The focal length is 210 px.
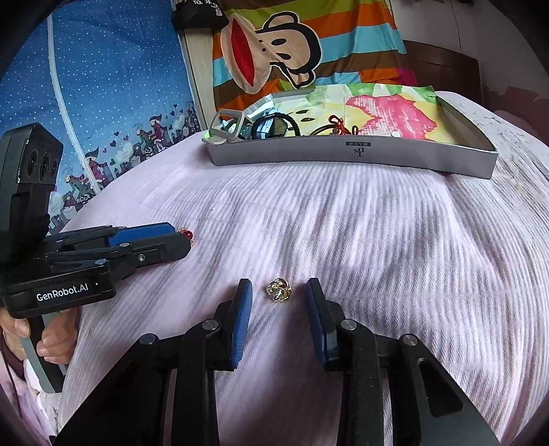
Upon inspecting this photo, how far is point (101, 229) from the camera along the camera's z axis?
13.4 cm

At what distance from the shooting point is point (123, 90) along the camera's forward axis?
58.3 centimetres

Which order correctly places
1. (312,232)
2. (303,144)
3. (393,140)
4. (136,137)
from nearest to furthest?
(312,232) < (393,140) < (303,144) < (136,137)

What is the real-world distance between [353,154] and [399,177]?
0.051 meters

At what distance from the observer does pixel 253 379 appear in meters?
0.080

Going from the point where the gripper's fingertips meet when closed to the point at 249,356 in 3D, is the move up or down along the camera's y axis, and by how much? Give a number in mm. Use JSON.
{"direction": "down", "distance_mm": 24}

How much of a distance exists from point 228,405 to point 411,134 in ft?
1.050

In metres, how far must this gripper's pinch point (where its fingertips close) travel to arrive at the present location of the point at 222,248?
0.045

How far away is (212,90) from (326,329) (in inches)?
60.14

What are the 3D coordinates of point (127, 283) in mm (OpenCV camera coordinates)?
(-104, 36, 118)

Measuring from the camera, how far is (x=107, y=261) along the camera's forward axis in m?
0.080

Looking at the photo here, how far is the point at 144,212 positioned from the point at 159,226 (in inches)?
1.96

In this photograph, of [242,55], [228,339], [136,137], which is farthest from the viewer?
[242,55]

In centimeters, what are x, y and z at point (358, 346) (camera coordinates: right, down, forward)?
(2.9, 4.0, 6.1)

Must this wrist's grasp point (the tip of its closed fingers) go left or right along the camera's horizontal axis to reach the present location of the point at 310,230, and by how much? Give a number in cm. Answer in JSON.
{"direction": "right", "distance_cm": 2.1}

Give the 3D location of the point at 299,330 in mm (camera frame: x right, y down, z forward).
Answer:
(12, 48, 95)

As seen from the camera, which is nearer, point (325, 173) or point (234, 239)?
point (234, 239)

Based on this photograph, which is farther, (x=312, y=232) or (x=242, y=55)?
(x=242, y=55)

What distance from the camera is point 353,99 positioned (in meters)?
0.312

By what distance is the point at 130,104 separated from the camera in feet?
2.097

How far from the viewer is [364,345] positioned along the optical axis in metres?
0.062

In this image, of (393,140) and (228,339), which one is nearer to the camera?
(228,339)

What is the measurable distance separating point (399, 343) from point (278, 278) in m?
0.074

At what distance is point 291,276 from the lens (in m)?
0.117

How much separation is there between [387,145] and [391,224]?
0.092 meters

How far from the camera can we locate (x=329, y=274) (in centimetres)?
11.1

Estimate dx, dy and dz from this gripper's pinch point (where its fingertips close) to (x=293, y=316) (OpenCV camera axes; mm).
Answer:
(8, 7, -28)
